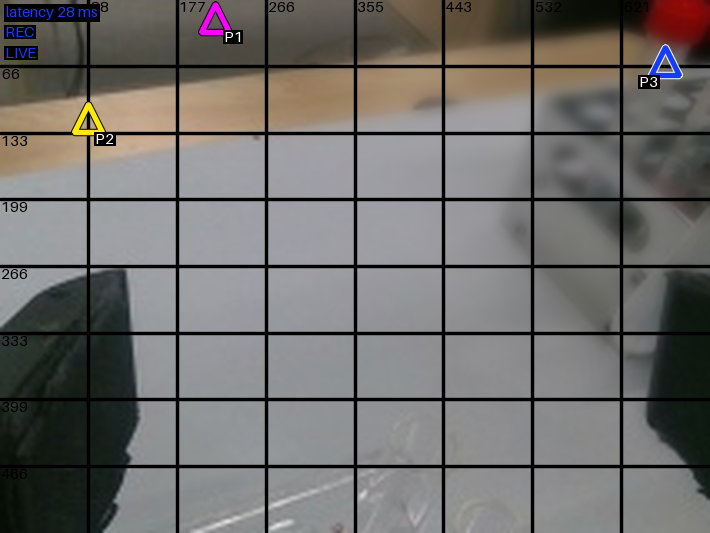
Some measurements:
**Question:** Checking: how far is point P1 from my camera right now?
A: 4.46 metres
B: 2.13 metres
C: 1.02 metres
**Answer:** B

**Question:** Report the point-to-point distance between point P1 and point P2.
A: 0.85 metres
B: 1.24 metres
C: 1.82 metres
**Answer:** C

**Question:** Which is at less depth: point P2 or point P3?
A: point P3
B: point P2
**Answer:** A

